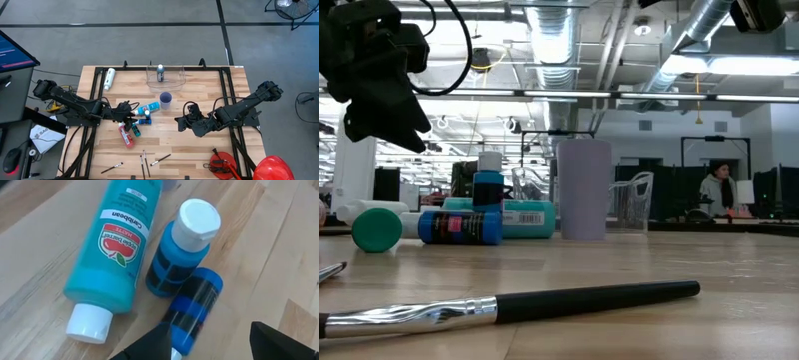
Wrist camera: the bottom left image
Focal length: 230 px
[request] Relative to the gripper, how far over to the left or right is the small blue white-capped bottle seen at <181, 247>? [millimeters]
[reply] Left 19 mm
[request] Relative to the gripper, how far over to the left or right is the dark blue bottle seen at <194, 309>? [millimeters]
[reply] Left 10 mm
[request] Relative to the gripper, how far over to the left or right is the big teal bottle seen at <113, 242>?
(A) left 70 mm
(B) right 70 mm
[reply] A
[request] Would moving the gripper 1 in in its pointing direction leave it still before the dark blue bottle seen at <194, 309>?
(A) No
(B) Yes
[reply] B
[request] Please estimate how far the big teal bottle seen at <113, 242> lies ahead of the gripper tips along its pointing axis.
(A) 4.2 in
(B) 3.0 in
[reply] B
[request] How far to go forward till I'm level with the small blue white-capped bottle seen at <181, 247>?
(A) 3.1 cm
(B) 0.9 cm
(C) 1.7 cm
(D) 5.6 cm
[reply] D
